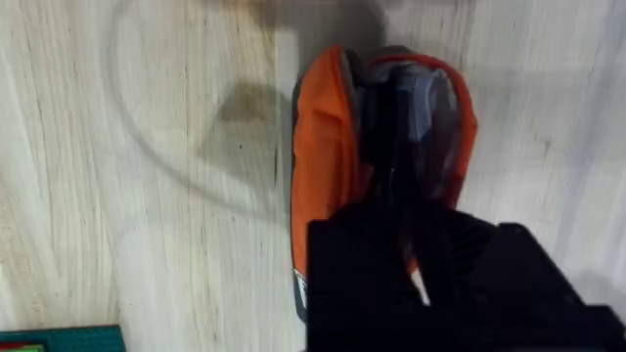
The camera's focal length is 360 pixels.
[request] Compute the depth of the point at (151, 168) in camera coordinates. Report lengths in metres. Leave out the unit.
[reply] 0.274
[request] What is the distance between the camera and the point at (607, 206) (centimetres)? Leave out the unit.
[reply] 29.5
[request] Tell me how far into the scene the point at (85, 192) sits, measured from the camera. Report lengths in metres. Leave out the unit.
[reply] 0.278
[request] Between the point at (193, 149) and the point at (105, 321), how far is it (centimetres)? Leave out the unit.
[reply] 18.3
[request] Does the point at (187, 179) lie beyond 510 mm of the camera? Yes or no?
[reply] no
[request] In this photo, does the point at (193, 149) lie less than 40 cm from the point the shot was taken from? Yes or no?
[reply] yes
